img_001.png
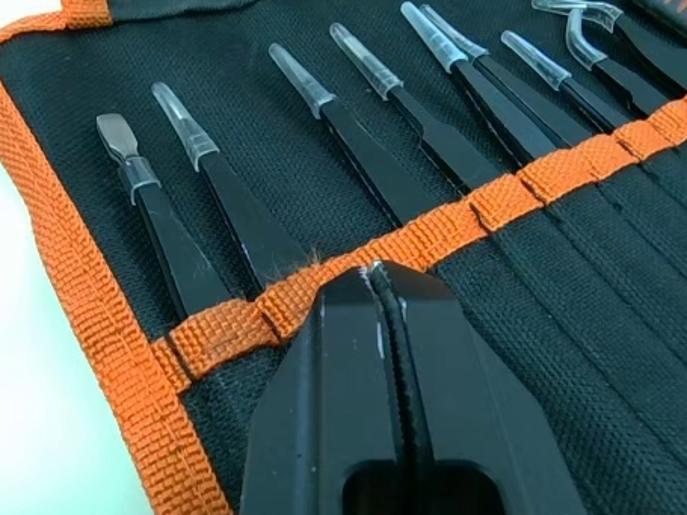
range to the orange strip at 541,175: 13 cm.
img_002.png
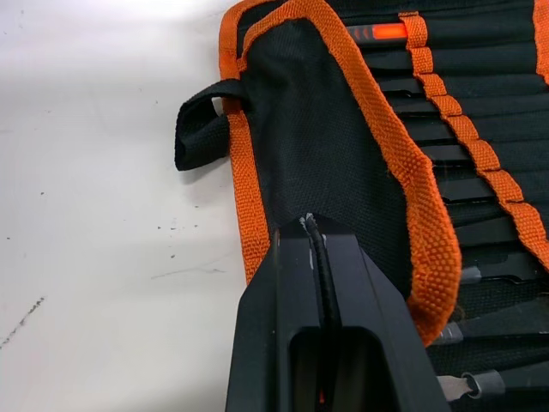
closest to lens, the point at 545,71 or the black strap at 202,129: The black strap at 202,129.
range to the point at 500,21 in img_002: 16 cm.
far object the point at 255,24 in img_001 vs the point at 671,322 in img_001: The point at 255,24 in img_001.
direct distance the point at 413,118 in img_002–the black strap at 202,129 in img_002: 9 cm.
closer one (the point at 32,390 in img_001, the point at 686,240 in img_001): The point at 32,390 in img_001.
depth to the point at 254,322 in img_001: 10 cm.
